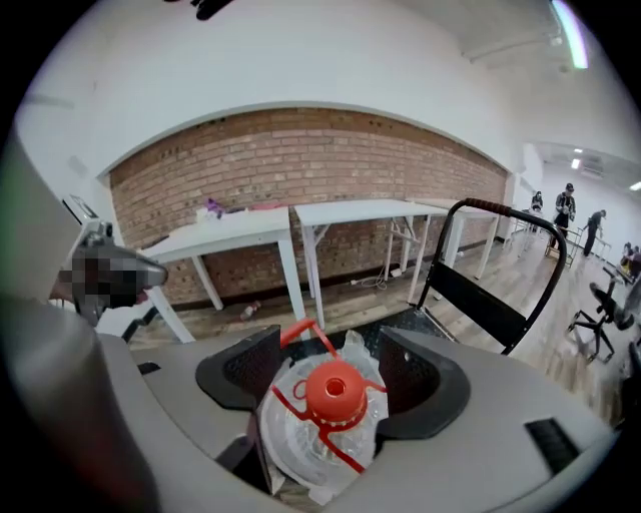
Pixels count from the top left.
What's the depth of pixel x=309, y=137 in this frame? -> 88.7 cm
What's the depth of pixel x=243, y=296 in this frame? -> 121.9 cm
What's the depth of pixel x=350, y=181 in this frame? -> 108.5 cm
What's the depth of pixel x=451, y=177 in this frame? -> 130.0 cm
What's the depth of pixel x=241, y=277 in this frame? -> 115.9 cm
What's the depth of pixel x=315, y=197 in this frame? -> 107.1 cm
